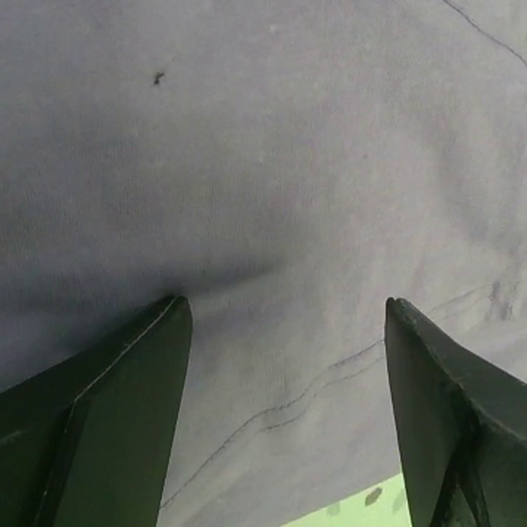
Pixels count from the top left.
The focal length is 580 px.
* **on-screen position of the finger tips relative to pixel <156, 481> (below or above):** above
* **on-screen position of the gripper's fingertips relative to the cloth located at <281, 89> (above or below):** below
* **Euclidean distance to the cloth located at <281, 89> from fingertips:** 5.7 cm
